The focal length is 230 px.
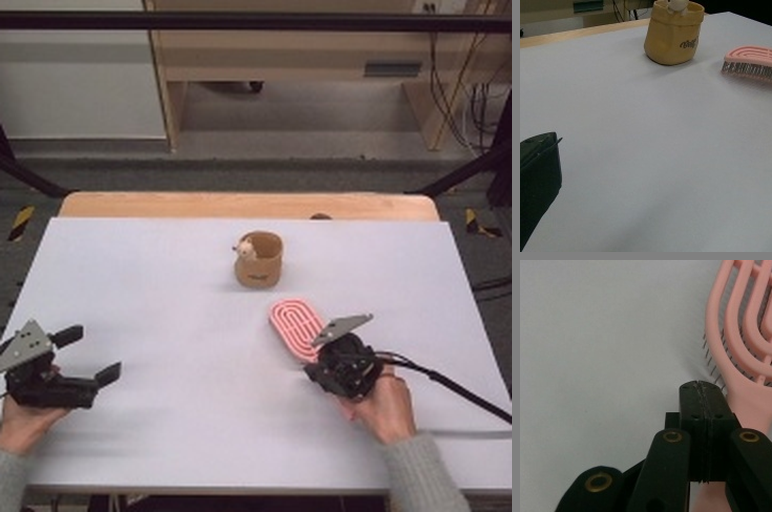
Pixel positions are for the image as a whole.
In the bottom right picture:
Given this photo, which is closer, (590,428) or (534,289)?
(590,428)

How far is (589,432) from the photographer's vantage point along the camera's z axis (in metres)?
0.130

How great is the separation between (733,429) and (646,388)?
6.8cm

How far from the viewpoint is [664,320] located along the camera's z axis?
5.71 inches

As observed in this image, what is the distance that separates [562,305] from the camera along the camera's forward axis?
16.2cm

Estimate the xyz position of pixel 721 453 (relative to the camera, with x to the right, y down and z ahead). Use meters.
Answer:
(0.025, 0.023, 0.074)

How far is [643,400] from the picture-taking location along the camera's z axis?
5.14 inches

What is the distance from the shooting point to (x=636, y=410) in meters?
0.129

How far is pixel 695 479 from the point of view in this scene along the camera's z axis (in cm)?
7.6

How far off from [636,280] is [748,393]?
119 millimetres

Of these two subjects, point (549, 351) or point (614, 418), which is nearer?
point (614, 418)

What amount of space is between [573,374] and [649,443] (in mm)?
62

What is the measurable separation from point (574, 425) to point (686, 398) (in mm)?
72

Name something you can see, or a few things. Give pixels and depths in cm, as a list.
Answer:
- handle [755, 406]: 7.7 cm

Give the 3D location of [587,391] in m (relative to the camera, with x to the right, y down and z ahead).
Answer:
(-0.033, 0.003, 0.138)

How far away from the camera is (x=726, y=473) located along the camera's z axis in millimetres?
73

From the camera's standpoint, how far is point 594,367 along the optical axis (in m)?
0.143

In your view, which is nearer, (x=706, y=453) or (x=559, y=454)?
(x=706, y=453)
